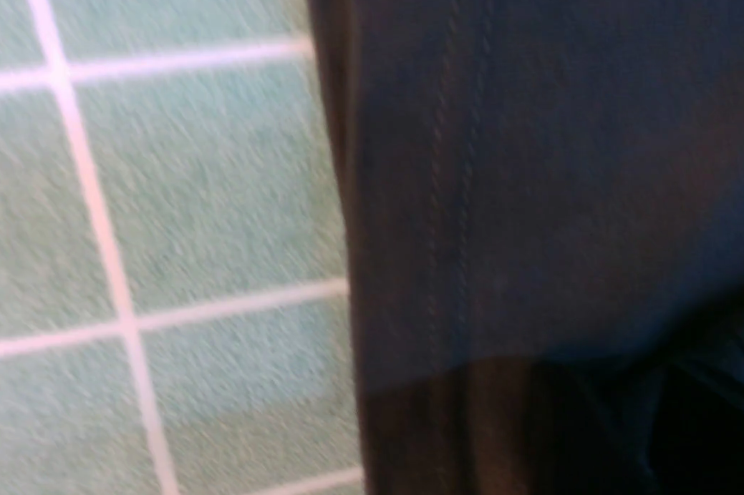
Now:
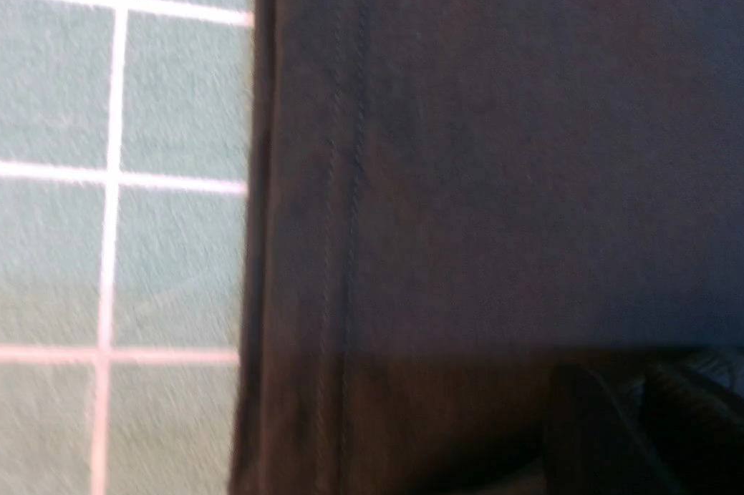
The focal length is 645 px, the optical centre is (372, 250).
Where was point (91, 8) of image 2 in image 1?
out of view
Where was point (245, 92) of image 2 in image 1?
out of view
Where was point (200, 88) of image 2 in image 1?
out of view
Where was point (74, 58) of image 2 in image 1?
out of view
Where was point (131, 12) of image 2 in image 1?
out of view
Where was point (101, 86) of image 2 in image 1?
out of view
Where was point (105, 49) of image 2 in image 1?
out of view
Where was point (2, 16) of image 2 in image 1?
out of view
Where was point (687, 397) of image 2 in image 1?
on the gripper
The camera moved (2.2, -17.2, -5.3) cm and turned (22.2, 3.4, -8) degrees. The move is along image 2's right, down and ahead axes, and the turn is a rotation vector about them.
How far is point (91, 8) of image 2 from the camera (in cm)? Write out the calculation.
Match in image 1: out of view, so can't triangulate
Estimated depth: about 14.4 cm
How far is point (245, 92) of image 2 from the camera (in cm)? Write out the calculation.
Match in image 1: out of view, so can't triangulate
Estimated depth: about 15.3 cm
